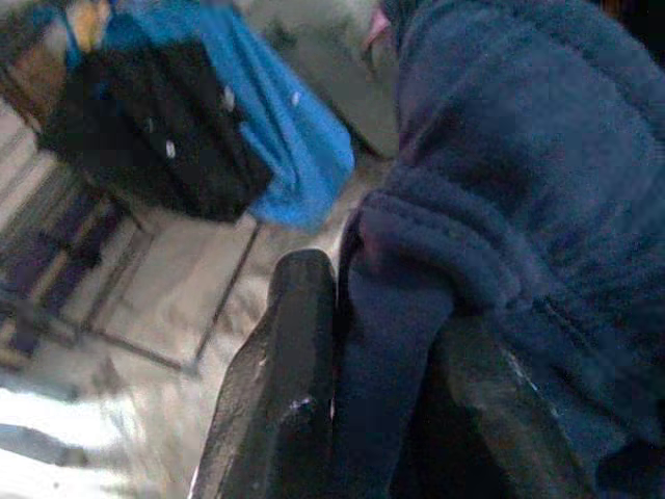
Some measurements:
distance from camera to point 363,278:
7.0 cm.
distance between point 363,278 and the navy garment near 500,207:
2.7 cm.
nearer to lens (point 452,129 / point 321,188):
Point 452,129.
